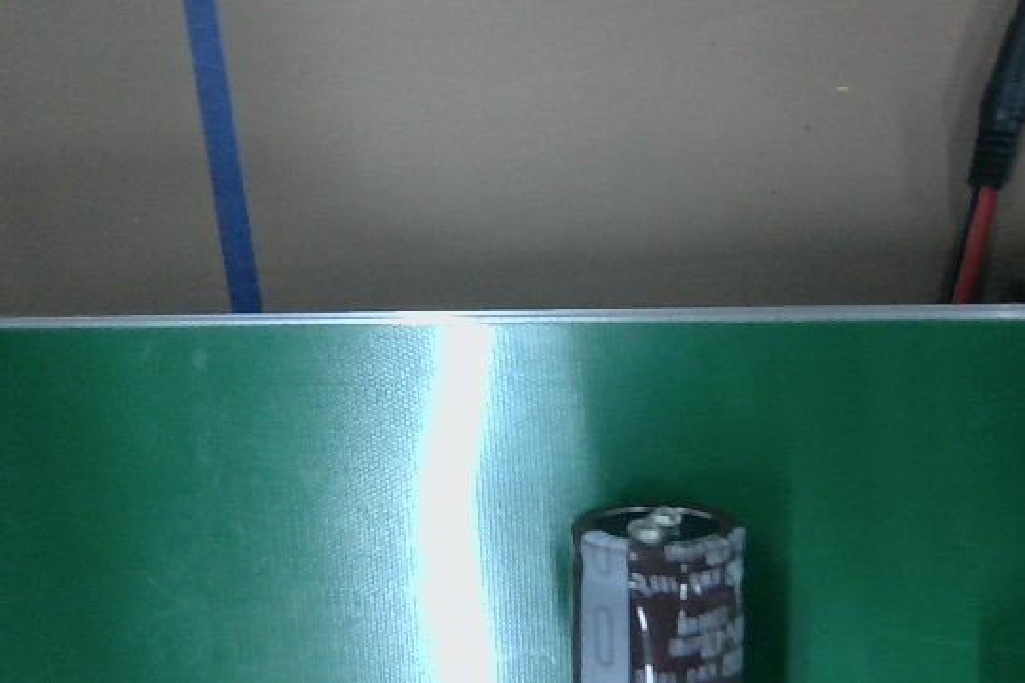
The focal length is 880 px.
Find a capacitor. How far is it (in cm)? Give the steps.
Position in the image: (655, 568)
Edges: (574, 669), (741, 669)
Apparent size = 741 - 574 = 167 px
Actual size ≈ 3.0 cm
Distance = focal length * actual size / apparent size = 880 * 3.0 / 167 = 15.8 cm
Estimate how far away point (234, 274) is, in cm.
25.4
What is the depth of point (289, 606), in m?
0.190
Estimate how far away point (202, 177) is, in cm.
25.2
